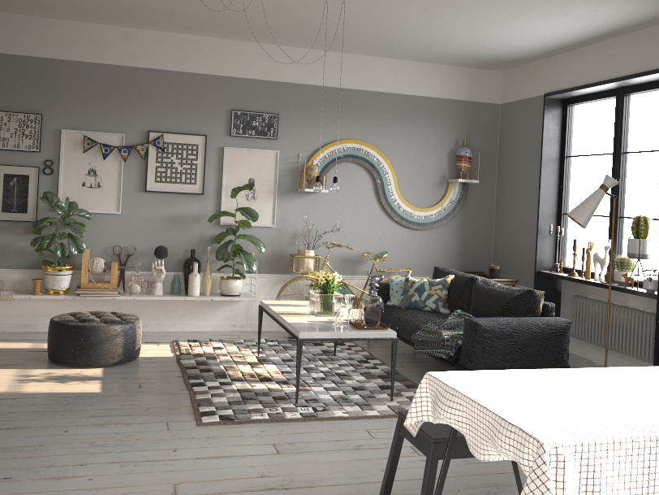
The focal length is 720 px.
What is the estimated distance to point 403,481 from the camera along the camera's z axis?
377 cm

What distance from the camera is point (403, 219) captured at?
7951 mm

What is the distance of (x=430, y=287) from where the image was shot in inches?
269

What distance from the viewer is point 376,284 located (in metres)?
5.21

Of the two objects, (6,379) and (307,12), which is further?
(307,12)

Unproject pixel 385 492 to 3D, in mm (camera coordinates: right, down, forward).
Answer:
(263, 1134, 3414)

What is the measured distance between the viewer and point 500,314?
588cm

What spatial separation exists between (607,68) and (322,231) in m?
3.27

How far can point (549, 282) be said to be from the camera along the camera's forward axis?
24.4ft

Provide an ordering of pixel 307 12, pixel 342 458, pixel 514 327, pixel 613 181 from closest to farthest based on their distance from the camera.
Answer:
pixel 342 458 < pixel 613 181 < pixel 514 327 < pixel 307 12

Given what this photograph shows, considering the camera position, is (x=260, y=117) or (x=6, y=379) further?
(x=260, y=117)

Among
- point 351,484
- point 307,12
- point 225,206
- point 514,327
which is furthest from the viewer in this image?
point 225,206

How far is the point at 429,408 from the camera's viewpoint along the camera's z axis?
2773 millimetres

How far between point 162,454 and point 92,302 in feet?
11.5

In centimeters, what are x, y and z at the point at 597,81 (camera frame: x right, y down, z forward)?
(248, -153, 651)

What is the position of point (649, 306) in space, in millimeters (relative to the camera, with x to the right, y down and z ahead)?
(2789, 514, 6241)

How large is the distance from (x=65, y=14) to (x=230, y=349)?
3449mm

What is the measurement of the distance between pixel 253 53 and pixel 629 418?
5941 mm

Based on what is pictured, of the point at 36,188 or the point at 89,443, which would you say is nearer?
the point at 89,443

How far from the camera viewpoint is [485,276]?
7.86 metres

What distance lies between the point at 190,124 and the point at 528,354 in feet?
13.1

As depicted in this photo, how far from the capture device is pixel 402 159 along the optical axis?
7.93 metres

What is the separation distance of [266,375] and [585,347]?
3326 millimetres
